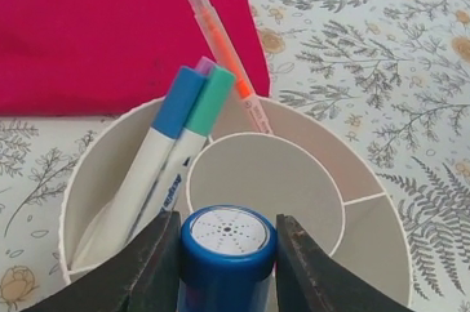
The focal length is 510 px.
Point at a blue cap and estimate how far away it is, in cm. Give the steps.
Pixel: (185, 89)
Opposite edges: (163, 133), (194, 71)
Span in pixels = sqrt((194 - 163)**2 + (133 - 71)**2) = 69 px
True span ~ 3.0 cm
Depth = focal length * true span / span in pixels = 510 * 3.0 / 69 = 22.2 cm
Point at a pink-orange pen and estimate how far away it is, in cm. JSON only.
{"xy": [208, 19], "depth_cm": 22.4}
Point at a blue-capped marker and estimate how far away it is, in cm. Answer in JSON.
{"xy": [229, 241], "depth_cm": 12.7}
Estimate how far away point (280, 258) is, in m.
0.11
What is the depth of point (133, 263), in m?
0.10
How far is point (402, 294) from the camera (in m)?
0.21
